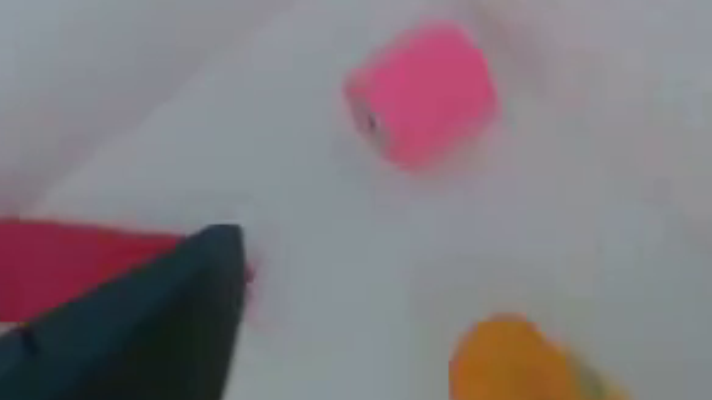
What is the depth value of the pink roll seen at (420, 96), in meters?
0.338m
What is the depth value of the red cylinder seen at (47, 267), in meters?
0.334m
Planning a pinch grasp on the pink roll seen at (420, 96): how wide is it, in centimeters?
6.3cm
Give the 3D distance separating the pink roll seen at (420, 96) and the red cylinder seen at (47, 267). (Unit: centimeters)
17.3cm
